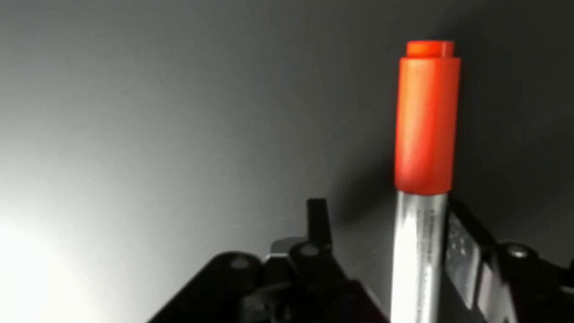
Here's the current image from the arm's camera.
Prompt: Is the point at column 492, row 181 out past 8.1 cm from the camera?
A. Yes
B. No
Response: A.

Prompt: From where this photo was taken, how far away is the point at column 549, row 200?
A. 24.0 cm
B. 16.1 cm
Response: B.

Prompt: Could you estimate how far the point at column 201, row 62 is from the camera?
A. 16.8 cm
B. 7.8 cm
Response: A.

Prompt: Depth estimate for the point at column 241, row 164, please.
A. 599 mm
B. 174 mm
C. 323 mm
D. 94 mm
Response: B.

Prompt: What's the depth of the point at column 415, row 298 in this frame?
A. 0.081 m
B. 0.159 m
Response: B.

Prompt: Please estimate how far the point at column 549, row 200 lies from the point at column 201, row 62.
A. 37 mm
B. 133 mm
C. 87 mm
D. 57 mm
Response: B.

